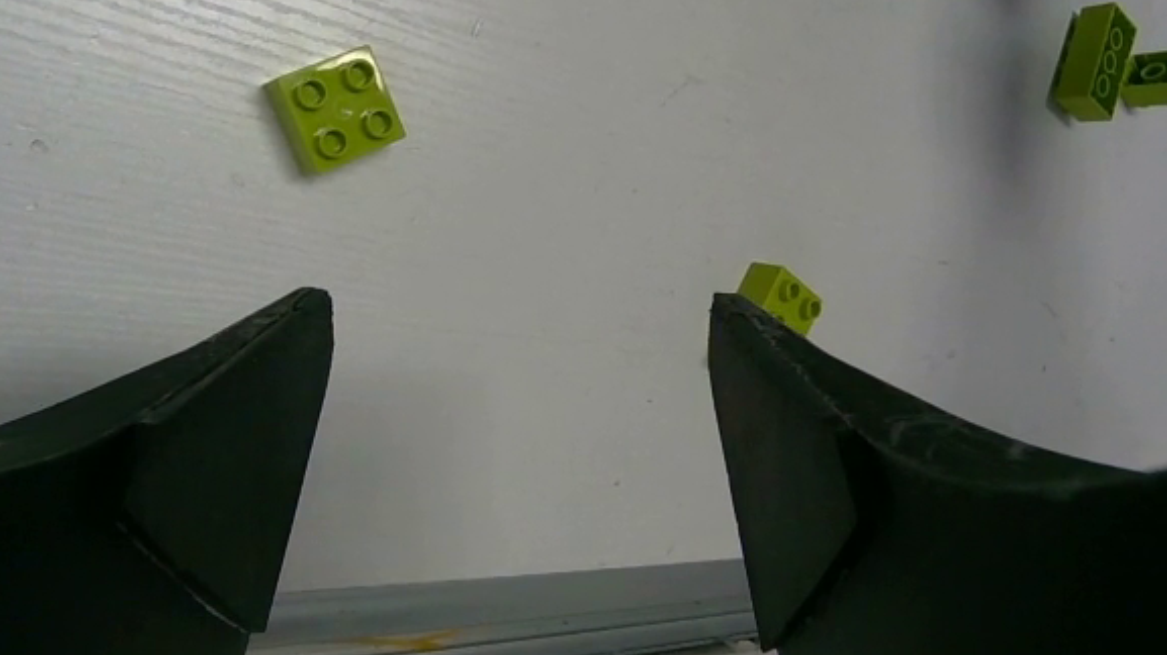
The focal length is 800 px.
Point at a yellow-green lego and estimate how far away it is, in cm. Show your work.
Position in the image: (338, 112)
Edges: (285, 131), (388, 89)
Apparent span = sqrt((388 - 285)^2 + (131 - 89)^2) = 111 px
True span: about 3.4 cm
Depth = focal length * true span / apparent span = 800 * 3.4 / 111 = 24.5 cm
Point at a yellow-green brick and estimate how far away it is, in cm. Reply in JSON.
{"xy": [1159, 79], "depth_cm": 50.8}
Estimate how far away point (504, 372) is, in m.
0.301
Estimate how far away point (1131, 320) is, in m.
0.549
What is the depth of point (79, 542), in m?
0.070
